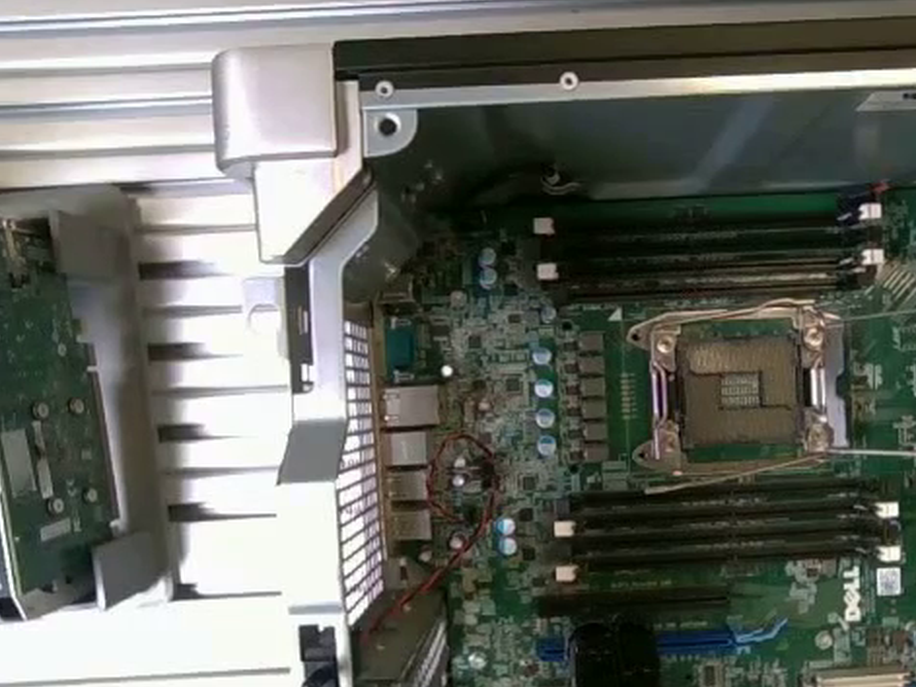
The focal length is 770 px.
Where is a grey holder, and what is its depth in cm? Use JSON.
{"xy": [137, 573], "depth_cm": 35.7}
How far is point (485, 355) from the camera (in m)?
0.358
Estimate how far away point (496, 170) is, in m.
0.299
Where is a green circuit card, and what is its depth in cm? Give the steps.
Location: (39, 394)
Opposite edges: (15, 231), (71, 602)
Span in the image = √((71 - 15)² + (602 - 231)²) = 375 px
Physical span ≈ 15.8 cm
Distance = focal length · physical span / span in the image = 770 · 15.8 / 375 = 32.4 cm
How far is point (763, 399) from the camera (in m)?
0.357
